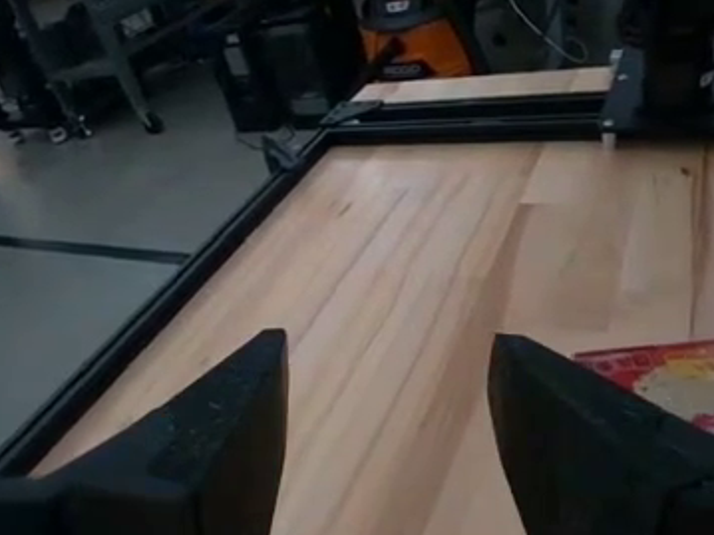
How far is the spot at pixel 541,178 from me, looking through this camera in cm? Answer in JSON. -> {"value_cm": 59.5}
The spot at pixel 394,2 is how far from the camera in cm? Answer in JSON. -> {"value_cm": 290.9}
How far back from the lens is the spot at pixel 468,482 in cm? Answer in JSON. -> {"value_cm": 35.2}
